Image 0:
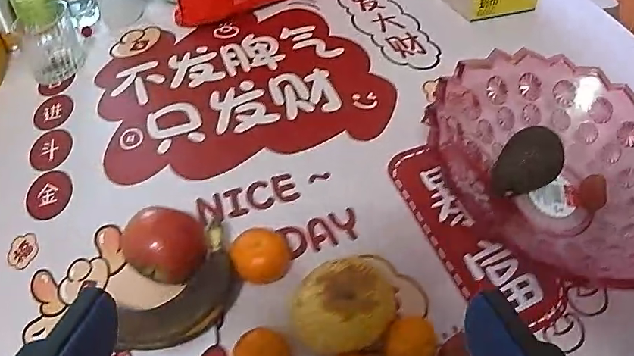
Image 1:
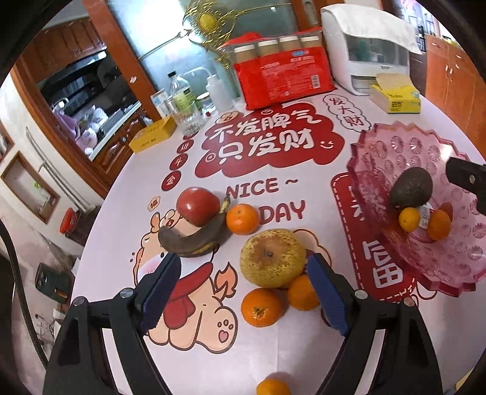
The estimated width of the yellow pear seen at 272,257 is three inches.
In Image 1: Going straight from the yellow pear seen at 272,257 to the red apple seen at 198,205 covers five inches.
